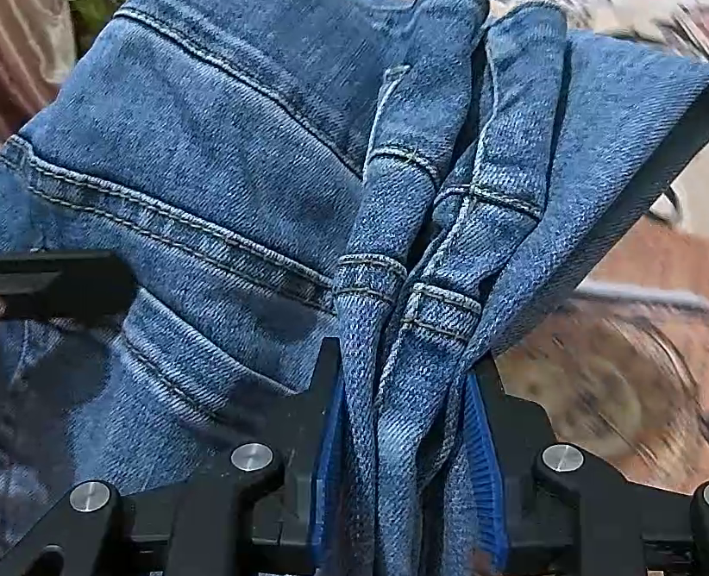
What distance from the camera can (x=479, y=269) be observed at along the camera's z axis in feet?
0.360

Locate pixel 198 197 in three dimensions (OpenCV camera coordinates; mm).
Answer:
(-42, -24, 137)

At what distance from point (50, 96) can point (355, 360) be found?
1857mm

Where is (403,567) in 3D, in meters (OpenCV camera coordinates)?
(0.009, 0.060, 0.102)

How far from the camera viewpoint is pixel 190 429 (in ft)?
0.416

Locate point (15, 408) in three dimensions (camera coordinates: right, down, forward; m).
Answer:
(-0.104, 0.039, 0.137)

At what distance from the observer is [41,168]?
0.132 metres

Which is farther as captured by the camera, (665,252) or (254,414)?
(665,252)

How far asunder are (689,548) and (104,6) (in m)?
1.849

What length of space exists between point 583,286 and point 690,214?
0.095 m

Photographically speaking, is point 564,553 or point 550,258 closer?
point 564,553

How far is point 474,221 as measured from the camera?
0.361 ft

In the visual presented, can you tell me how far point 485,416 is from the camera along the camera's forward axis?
0.090 metres

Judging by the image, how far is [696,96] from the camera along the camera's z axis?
11.2 cm

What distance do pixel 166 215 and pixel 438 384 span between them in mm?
80

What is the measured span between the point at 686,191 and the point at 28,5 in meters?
1.905

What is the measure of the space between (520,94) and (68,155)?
4.79 inches

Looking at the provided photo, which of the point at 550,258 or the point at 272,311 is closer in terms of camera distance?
the point at 550,258

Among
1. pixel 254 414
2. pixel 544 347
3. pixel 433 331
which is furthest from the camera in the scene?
pixel 544 347

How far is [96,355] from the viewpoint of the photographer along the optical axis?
5.33 inches

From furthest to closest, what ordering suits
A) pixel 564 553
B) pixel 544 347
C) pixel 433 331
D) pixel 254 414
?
pixel 544 347
pixel 254 414
pixel 433 331
pixel 564 553

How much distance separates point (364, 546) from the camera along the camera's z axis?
0.335ft

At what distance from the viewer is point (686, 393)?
9.35 inches
